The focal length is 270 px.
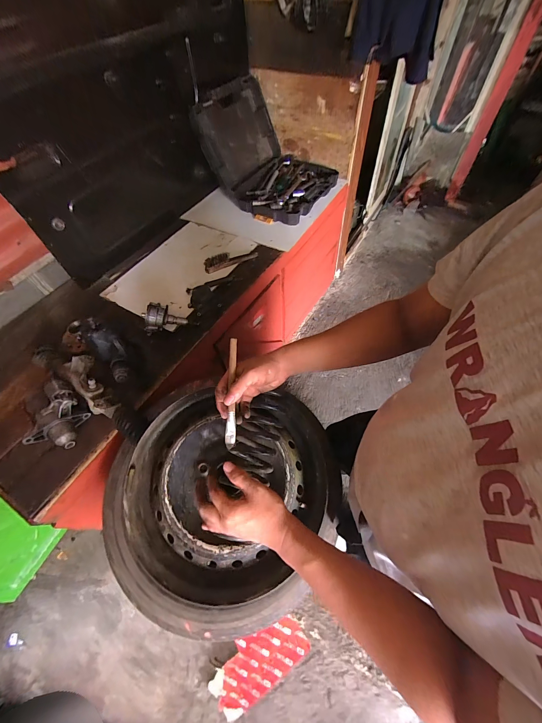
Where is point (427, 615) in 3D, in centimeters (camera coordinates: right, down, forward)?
(16.5, 26.8, 28.5)

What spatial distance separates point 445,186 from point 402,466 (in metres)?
2.468

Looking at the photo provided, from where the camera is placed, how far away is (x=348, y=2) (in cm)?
98.1

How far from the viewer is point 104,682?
3.243ft

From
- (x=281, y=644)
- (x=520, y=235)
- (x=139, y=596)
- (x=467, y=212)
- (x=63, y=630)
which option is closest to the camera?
(x=520, y=235)

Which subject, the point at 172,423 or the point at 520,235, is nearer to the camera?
the point at 520,235

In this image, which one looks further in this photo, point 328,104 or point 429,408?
point 328,104

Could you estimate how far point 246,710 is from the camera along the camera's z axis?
95.7cm

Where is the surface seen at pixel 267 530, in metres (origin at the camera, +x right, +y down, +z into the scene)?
(-0.004, 0.221, 0.353)

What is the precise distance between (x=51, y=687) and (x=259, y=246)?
1820 millimetres

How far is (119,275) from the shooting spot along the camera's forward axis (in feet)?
3.349

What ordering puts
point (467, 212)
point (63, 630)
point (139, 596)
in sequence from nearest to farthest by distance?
point (139, 596) → point (63, 630) → point (467, 212)

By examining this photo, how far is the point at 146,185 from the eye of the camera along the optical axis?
104.7 cm

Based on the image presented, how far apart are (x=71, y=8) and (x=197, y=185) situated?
63.0 cm

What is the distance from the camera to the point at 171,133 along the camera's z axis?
1.025 meters

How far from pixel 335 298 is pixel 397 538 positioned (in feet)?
5.214

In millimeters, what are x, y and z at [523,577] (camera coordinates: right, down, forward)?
(151, 129, 162)

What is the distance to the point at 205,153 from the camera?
1182 mm

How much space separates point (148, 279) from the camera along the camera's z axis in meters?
1.010

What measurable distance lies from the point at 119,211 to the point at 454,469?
127.5cm

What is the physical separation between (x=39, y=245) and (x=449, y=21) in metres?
2.536

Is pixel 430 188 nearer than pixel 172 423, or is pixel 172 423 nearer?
pixel 172 423

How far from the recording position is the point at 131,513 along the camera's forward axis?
0.497m
